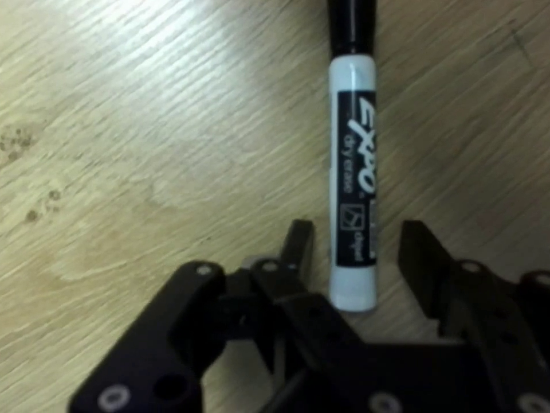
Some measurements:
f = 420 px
Q1. Checking: how far is the point at (150,310) from the point at (49,299)? I need it in cm. Tell me briefly.
A1. About 8.6 centimeters, straight-line.

Q2. So how far is the point at (282,57) from the marker at (353,178)? I need it in cm. Tell me briefly.
A2. I'd say 5.3 centimeters.

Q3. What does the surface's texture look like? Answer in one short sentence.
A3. It has a light wood grain with a few dark spots.

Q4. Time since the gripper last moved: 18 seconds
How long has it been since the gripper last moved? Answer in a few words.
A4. 18 seconds

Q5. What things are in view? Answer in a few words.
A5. A marker, a gripper and a wooden surface

Q6. From where this photo was taken, how far away is the marker at (353,178)? I need it in cm. Tell me briefly.
A6. Looks like 14.8 centimeters.

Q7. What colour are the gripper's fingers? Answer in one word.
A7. Black

